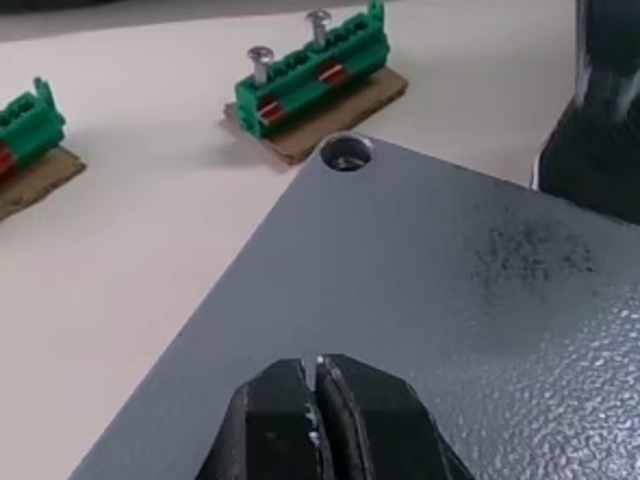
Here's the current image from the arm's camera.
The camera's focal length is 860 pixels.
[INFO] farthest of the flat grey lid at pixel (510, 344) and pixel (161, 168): Pixel (161, 168)
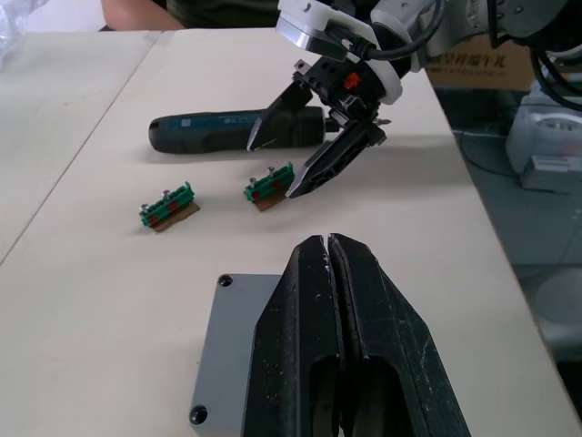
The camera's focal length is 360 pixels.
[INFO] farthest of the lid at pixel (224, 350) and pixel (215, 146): Pixel (215, 146)
